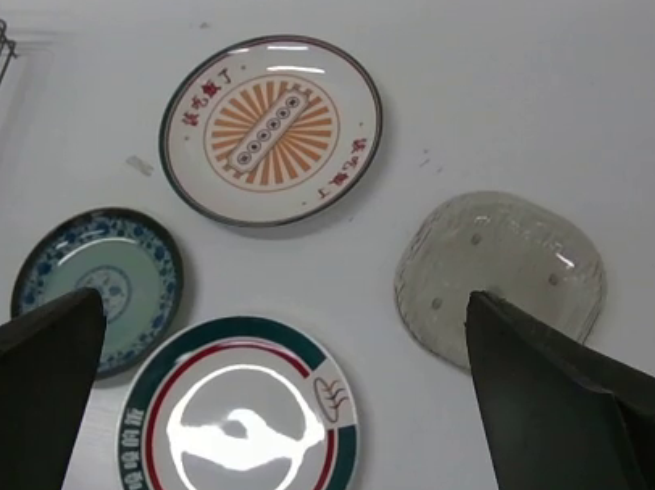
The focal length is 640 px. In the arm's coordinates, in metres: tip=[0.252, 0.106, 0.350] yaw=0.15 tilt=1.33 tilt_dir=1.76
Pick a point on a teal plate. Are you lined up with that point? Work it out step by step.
Teal plate: at (118, 252)
Where the gripper would land if lowered vertically: (384, 458)
Gap right in the image ≈ -0.218 m
Gap up in the image ≈ 0.169 m
Image right, in the arm's axes = (cos(yaw), sin(yaw)) = (cos(0.15), sin(0.15)) = (0.989, 0.149)
Image up, in the arm's axes = (-sin(yaw), cos(yaw)) = (-0.149, 0.989)
Move = gap right × image right + gap up × image up = -0.218 × (0.989, 0.149) + 0.169 × (-0.149, 0.989) = (-0.241, 0.135) m
Goal = tip + move = (0.252, 0.106) + (-0.241, 0.135) = (0.011, 0.241) m
Length of the move = √((-0.241)² + 0.135²) = 0.276 m
Lined up (within 0.02 m)? 0.276 ≥ 0.02, so no
